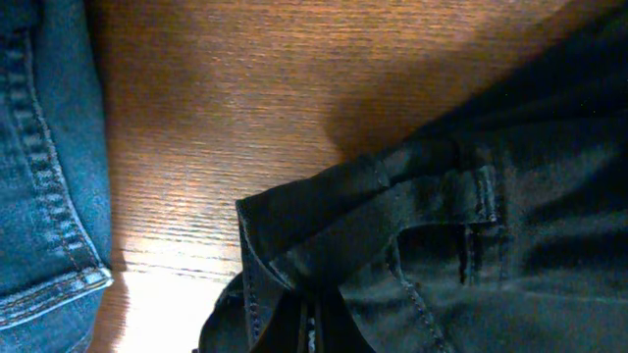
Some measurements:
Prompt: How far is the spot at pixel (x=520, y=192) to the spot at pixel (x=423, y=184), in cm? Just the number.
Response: 3.6

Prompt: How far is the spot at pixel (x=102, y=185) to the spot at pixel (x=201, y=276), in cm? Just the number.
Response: 5.9

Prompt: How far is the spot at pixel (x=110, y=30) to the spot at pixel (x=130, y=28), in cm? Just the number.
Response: 0.9

